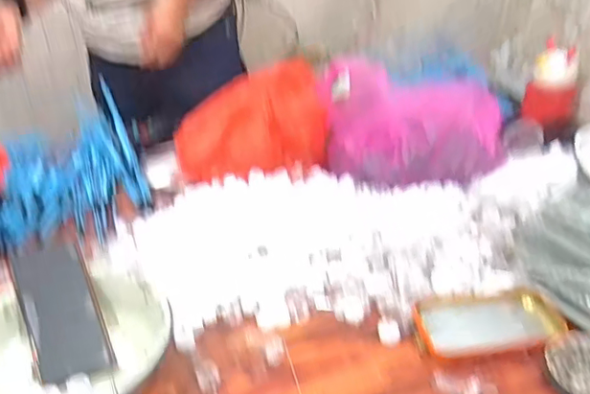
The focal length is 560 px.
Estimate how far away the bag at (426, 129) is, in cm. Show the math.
Opposite edges: (328, 121), (503, 121)
Real span: about 25.2 cm
Span in pixels = 503 - 328 = 175 px
Depth = focal length * real span / span in pixels = 560 * 25.2 / 175 = 80.6 cm
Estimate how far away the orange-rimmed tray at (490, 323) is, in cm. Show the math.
Opposite edges: (417, 337), (567, 321)
Real span: about 16.2 cm
Span in pixels = sqrt((567 - 417)^2 + (337 - 321)^2) = 151 px
Depth = focal length * real span / span in pixels = 560 * 16.2 / 151 = 60.1 cm
